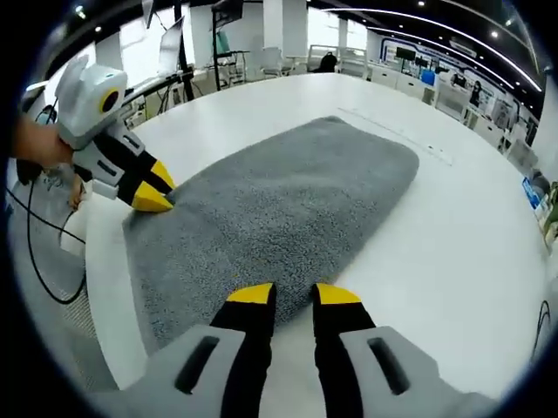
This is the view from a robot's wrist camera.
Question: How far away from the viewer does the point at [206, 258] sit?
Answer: Looks like 0.134 m.

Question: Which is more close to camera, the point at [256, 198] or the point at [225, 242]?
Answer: Going with the point at [225, 242].

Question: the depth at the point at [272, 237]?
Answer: That's 0.146 m.

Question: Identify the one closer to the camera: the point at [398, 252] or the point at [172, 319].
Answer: That would be the point at [172, 319].

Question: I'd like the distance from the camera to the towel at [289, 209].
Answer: About 0.164 m from the camera.

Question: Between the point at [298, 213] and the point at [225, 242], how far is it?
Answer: Approximately 0.067 m.

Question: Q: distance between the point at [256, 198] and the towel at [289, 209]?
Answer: Roughly 0.034 m.

